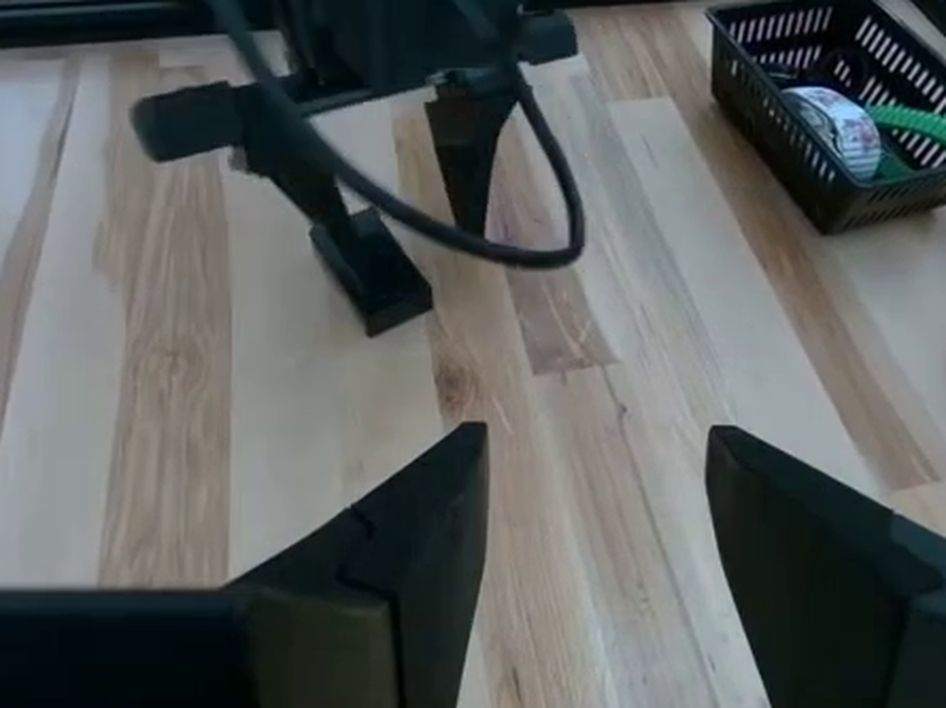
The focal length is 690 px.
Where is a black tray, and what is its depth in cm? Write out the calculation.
Location: (789, 45)
Opposite edges: (765, 160), (917, 40)
Apparent size = √((917 - 765)² + (160 - 40)²) = 194 px
Physical size ≈ 11.7 cm
Depth = focal length · physical size / apparent size = 690 · 11.7 / 194 = 41.6 cm
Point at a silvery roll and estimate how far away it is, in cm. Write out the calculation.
Location: (832, 124)
Opposite edges: (820, 139), (860, 106)
Apparent size = √((860 - 820)² + (139 - 106)²) = 52 px
Physical size ≈ 2.5 cm
Depth = focal length · physical size / apparent size = 690 · 2.5 / 52 = 33.2 cm
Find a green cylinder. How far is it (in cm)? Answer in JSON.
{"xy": [919, 124], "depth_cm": 36.6}
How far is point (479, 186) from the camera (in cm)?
31.3
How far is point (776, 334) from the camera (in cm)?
33.5
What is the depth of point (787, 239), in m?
0.371
